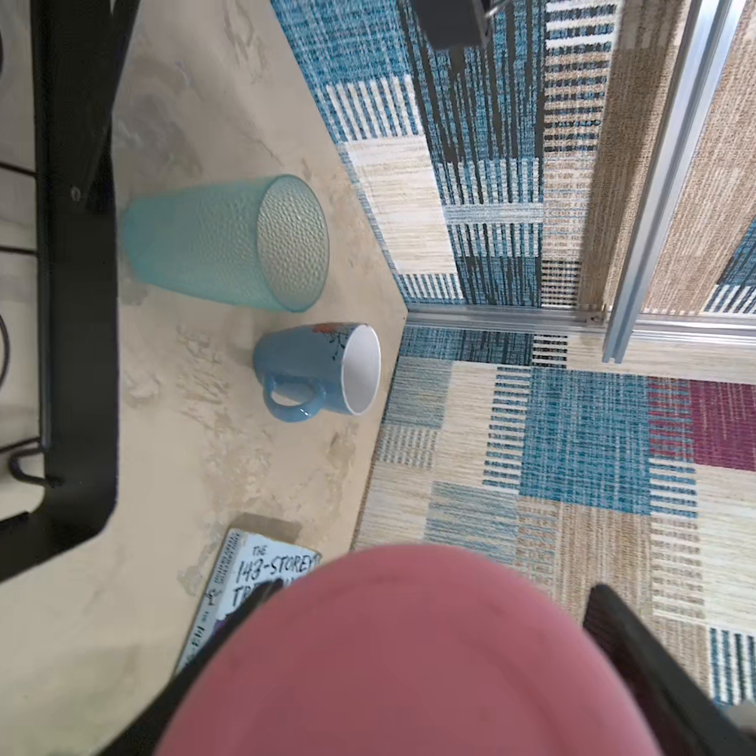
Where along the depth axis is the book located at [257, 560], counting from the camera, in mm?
Maybe 396 mm.

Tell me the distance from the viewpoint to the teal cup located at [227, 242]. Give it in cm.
Roughly 23.9 cm.

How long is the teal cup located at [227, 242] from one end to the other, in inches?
close to 5.0 in

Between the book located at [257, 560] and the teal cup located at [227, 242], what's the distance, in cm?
roughly 28.6 cm

